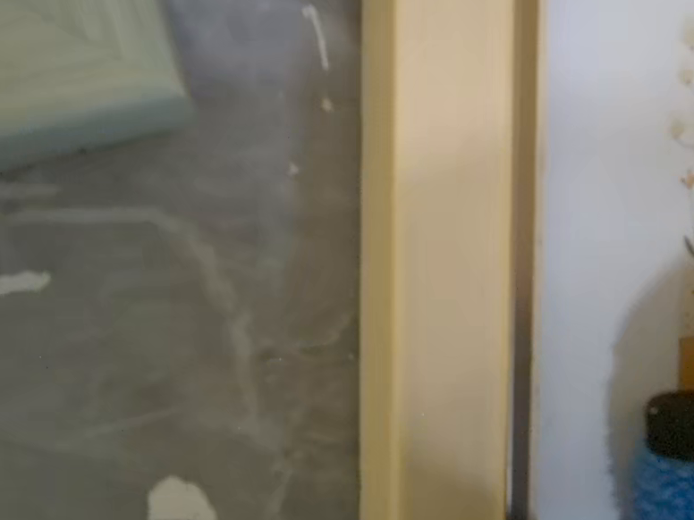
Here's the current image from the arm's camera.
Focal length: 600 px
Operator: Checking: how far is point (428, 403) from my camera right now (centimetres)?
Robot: 8.2 cm
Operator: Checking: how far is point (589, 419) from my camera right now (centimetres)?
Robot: 10.3 cm
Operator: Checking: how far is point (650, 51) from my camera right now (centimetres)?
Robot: 9.9 cm
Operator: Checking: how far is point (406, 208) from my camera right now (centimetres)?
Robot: 8.2 cm
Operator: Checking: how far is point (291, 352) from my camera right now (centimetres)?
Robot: 9.0 cm
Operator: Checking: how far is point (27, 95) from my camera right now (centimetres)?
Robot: 7.1 cm
